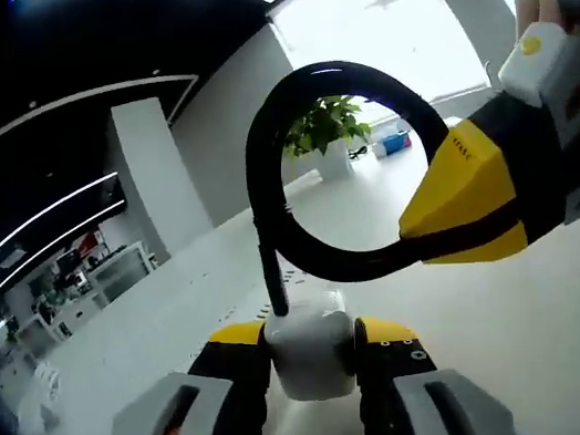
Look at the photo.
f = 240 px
Q1. Distance from camera to pixel (280, 57): does it exceed 4.8 m?
1: Yes 2: No
A1. 2

Q2. What depth would a depth sensor at the camera report for pixel (374, 195)?
1: 0.71 m 2: 0.23 m 3: 0.40 m 4: 1.26 m
A2. 3

Q3. Which one is closer up, pixel (165, 241) or pixel (330, 176)?
1: pixel (330, 176) 2: pixel (165, 241)
A3. 1

Q4. the depth at pixel (183, 166)?
1: 22.02 m 2: 5.44 m 3: 2.71 m 4: 10.95 m
A4. 3

Q5. Could you check if pixel (135, 276) is closer to the camera than 0.97 m?
1: No 2: Yes
A5. 1

Q6. Estimate how far from the lens pixel (383, 27) is.
1: 11.55 m 2: 5.84 m 3: 1.49 m 4: 2.95 m
A6. 3

Q7. Not the pixel distance, the real one: how far is pixel (383, 27) from pixel (135, 276)?
1: 18.18 m 2: 5.27 m 3: 2.83 m 4: 9.79 m
A7. 3

